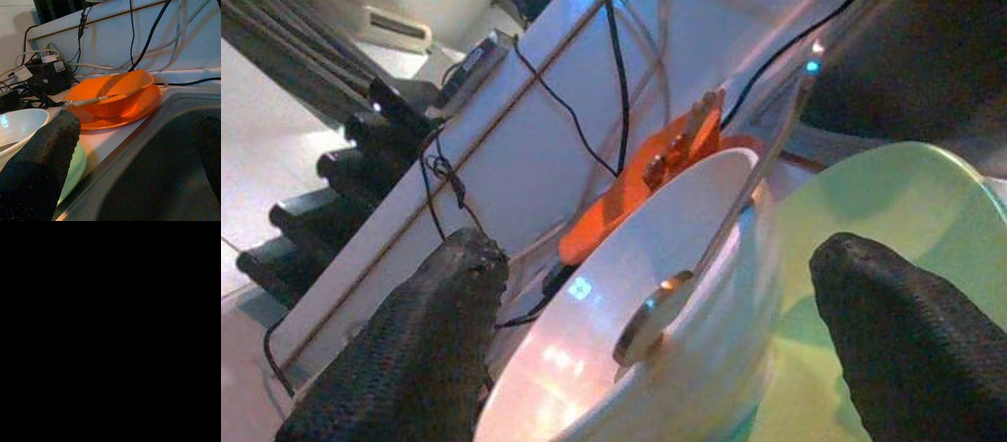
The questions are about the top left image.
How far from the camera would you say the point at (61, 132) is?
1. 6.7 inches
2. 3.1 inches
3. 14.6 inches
2
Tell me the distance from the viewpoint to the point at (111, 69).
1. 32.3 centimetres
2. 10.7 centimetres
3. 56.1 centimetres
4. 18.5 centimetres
3
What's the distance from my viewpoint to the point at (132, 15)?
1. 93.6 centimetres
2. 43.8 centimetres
2
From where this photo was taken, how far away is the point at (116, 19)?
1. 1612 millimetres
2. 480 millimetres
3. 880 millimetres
2
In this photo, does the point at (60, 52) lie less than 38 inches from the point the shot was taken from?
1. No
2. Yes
2
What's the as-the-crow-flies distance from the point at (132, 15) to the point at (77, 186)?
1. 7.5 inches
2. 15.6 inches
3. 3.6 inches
2
